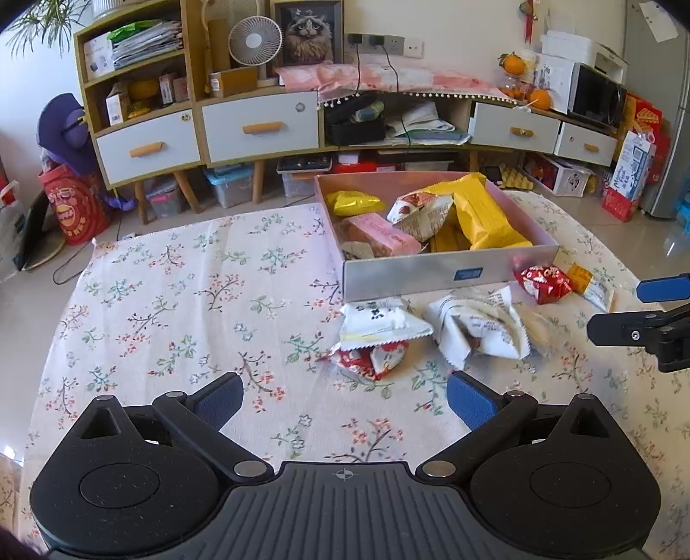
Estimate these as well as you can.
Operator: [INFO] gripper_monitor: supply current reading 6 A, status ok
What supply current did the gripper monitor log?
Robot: 6 A
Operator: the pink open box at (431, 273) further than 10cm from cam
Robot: yes
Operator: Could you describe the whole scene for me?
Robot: A black gripper with blue pads reaches over a flower-patterned table holding an open box of colourful packets, with more wrapped packets lying around it. Behind it is a lived-in room with a long wooden cabinet with white drawers, shelves of papers, a fan, a framed cat picture and a microwave. Plastic tubs, boxes and bags are stored on the floor around the cabinet.
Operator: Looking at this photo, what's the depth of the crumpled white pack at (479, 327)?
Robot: roughly 22.0cm
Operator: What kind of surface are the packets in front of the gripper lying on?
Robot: They are on a table covered with a pale cloth printed with small flowers and branches.
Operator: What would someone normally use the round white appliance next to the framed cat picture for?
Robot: Blowing air to cool people
